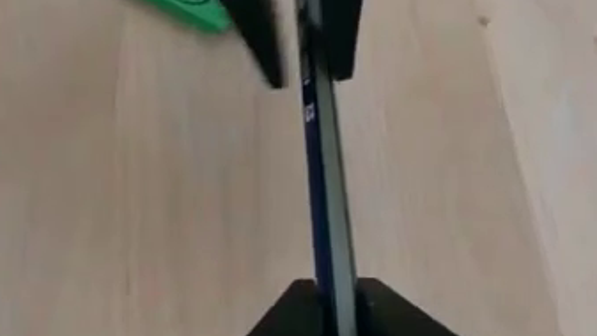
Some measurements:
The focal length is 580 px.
Operator: Any idea how far point x=565, y=206 is from point x=195, y=167? Report lengths in centimetres. Roughly is fine. Reply in plain English.
Robot: approx 13cm
Operator: How far is point x=66, y=142 from where the picture was taken? Report lengths in centimetres. Roughly is fine. Reply in plain English.
Robot: About 19cm from the camera.
Operator: At what distance from the camera does point x=231, y=183 appear? Report lengths in centimetres. Roughly is fine. Reply in plain English.
Robot: About 19cm from the camera.
Operator: Let me know the depth of point x=190, y=2. Report lengths in centimetres. Roughly is fine. Reply in plain English.
Robot: Close to 22cm.
Operator: Find the real distance, not the image one, between point x=66, y=142 and point x=488, y=46. Report lengths in centimetres. Roughly is fine. Reply in plain English.
Robot: roughly 16cm
